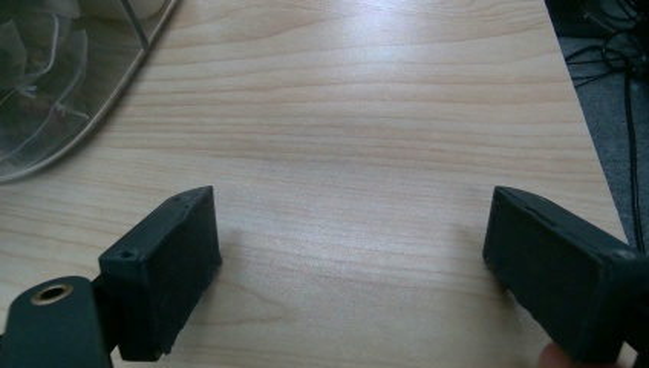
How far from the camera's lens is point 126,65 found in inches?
5.32

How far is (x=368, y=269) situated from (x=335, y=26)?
111 mm

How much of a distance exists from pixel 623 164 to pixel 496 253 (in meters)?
1.122

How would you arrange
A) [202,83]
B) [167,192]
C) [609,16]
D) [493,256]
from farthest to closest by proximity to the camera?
[609,16]
[202,83]
[167,192]
[493,256]

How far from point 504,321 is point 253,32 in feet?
0.486

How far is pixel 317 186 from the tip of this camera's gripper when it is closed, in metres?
0.013

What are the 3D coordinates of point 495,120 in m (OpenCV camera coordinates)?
(0.066, -0.024, 0.127)

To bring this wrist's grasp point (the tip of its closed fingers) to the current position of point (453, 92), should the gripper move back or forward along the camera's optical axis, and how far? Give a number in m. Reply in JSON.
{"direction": "forward", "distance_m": 0.022}

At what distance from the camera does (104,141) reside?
0.124 m

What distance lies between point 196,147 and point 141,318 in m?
0.073

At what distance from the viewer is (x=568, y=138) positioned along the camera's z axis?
0.123m

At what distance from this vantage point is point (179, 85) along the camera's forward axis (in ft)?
0.448

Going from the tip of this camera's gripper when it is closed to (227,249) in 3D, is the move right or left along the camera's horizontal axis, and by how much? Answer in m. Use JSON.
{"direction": "left", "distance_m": 0.039}

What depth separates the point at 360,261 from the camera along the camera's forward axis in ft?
0.336

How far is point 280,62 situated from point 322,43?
21mm

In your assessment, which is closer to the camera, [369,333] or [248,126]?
[369,333]

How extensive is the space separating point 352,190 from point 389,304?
38 mm

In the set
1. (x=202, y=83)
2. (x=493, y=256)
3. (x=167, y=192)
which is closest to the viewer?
(x=493, y=256)

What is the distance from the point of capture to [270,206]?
111mm

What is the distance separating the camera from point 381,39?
149mm

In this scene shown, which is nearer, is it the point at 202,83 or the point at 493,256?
the point at 493,256

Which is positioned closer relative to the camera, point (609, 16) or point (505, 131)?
point (505, 131)

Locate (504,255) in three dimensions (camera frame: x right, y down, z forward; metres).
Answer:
(0.044, 0.018, 0.081)

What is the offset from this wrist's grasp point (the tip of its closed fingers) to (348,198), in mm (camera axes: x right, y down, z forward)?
(-1, -2, 0)

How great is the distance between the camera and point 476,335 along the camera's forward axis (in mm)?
93

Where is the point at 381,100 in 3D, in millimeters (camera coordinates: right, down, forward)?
(23, -33, 132)

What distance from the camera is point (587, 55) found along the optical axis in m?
1.092
